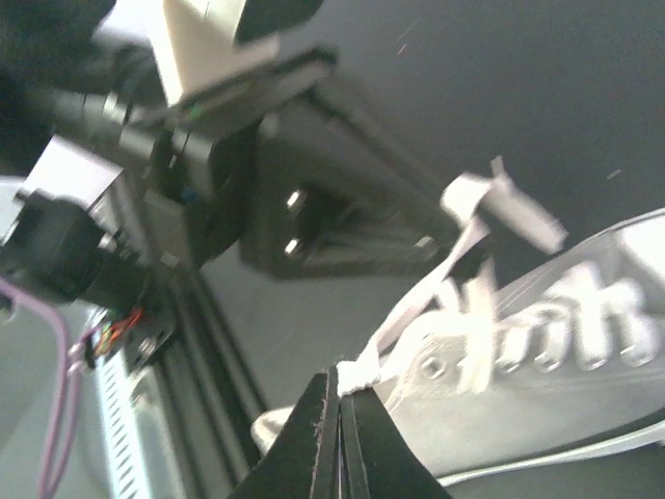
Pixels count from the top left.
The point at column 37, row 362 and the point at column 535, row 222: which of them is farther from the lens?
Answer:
The point at column 37, row 362
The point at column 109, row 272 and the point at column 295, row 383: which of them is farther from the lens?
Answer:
The point at column 109, row 272
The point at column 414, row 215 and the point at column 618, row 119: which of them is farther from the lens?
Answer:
The point at column 618, row 119
